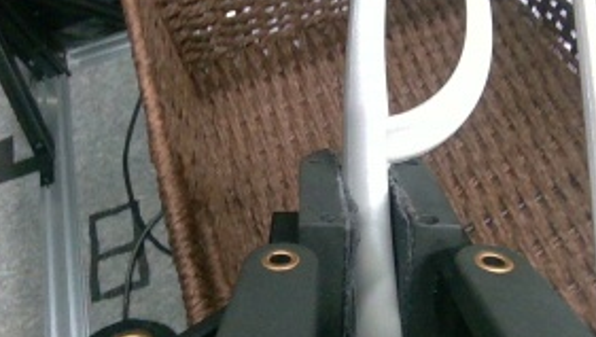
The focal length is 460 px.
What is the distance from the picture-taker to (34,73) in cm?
137.1

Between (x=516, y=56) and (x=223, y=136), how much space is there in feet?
0.715

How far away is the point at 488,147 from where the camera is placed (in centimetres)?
30.0

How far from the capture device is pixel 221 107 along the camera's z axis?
33.5cm

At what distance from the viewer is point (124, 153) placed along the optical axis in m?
1.245

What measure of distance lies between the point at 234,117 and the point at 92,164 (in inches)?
41.45

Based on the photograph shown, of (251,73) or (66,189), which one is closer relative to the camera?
(251,73)

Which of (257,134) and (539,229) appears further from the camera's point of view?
(257,134)

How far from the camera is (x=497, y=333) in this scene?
0.058 metres

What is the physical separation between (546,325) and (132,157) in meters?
1.273

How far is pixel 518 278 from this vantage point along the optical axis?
0.221 ft

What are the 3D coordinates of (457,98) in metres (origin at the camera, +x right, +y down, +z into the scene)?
(0.046, -0.020, 0.130)

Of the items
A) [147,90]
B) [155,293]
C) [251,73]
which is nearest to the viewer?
[147,90]

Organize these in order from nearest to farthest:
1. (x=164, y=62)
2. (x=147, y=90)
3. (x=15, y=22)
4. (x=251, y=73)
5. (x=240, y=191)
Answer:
(x=147, y=90) < (x=164, y=62) < (x=240, y=191) < (x=251, y=73) < (x=15, y=22)

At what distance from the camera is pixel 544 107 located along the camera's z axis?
0.304 m

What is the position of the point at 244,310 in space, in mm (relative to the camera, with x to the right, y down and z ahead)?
(-7, 19, 63)

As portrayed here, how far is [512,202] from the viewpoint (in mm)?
283

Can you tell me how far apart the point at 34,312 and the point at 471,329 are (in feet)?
4.086

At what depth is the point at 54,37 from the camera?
1.377m

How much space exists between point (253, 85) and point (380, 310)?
0.275 m

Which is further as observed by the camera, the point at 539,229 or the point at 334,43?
the point at 334,43

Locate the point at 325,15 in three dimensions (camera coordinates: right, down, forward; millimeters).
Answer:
(21, -117, 350)

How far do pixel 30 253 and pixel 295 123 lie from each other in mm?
1092
